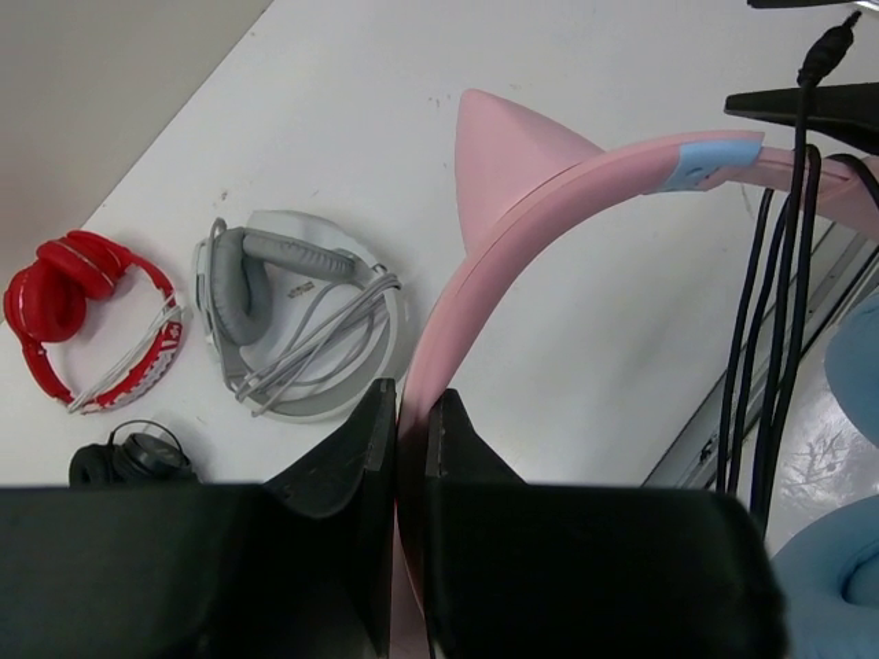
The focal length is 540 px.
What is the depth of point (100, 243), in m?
0.59
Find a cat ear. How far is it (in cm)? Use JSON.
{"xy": [511, 150], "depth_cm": 14.7}
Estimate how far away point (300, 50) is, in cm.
66.5
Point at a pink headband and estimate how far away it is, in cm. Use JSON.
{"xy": [532, 179], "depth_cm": 14.0}
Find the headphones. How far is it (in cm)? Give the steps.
Pixel: (80, 267)
Edge pixels: (60, 239), (133, 399)
Apparent size = sqrt((133 - 60)**2 + (399 - 239)**2) = 176 px
True size ~ 19.0 cm
Distance = focal length * true size / apparent size = 540 * 19.0 / 176 = 58.3 cm
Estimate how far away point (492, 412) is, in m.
0.51
